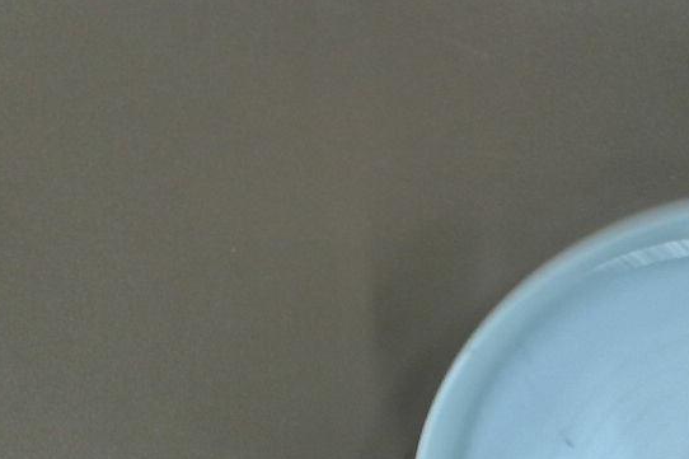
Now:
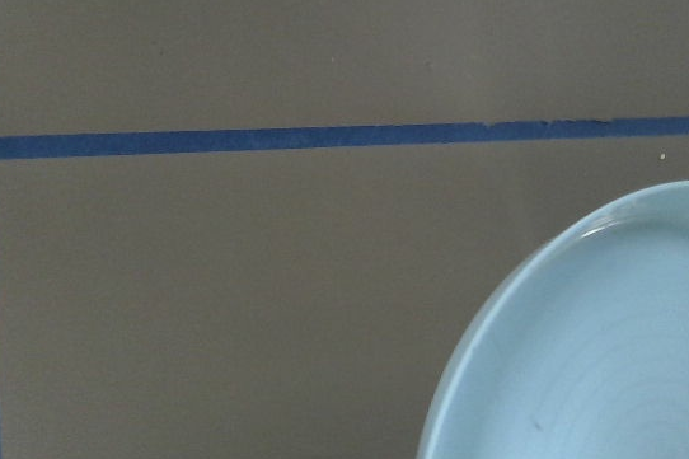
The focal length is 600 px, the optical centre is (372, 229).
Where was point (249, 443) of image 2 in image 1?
[393, 432]
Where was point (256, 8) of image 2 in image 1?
out of view
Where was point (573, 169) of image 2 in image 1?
out of view
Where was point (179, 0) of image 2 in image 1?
out of view
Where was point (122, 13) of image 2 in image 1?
out of view
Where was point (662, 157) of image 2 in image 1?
out of view
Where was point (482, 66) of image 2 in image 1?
out of view
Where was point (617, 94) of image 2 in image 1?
out of view
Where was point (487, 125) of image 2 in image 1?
out of view
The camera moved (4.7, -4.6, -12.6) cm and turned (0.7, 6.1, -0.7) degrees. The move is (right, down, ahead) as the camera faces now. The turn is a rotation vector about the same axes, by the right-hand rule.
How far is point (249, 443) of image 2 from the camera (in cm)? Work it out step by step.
In image 1: (393, 432)
Lens distortion: small
Without the rotation = (393, 432) rotated by (-0.7, -6.1, 0.7) degrees = (326, 441)
Disparity in x = 326 - 249 = 77 px
Pixels from centre = 326 - 372 = -46 px
Depth = (focal length · move right - pixels from centre · move ahead) / disparity = (600 · 4.7 - (-46) · (-12.6)) / 77 = (2820 - 579.6) / 77 = 2240.4 / 77 = 29.1 cm
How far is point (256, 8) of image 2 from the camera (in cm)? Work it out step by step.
In image 1: out of view, so can't triangulate
Estimated depth ≈ 29.0 cm
